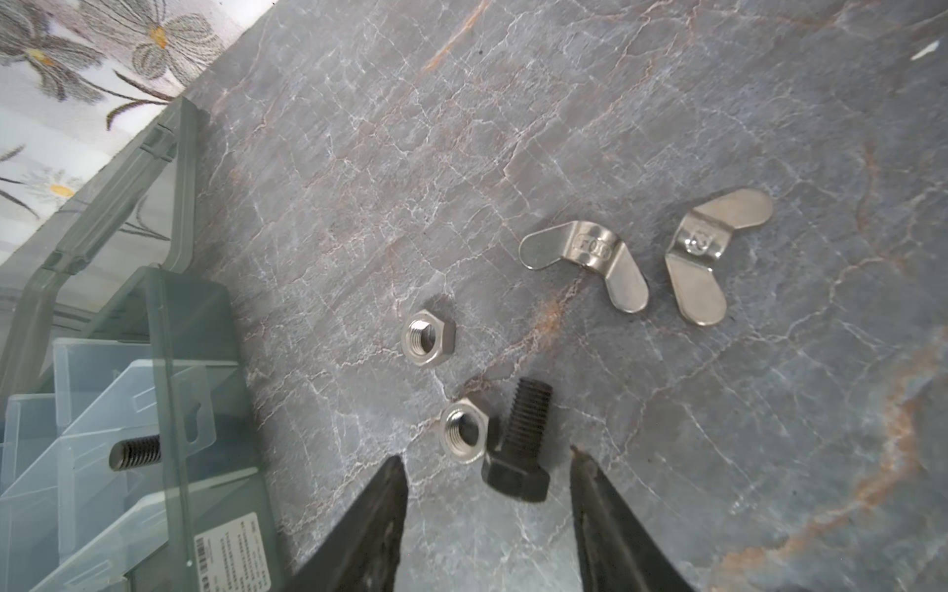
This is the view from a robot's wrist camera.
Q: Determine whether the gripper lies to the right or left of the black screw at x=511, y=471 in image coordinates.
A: Left.
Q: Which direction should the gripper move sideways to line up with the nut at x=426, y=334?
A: Left.
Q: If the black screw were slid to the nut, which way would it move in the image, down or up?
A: Up.
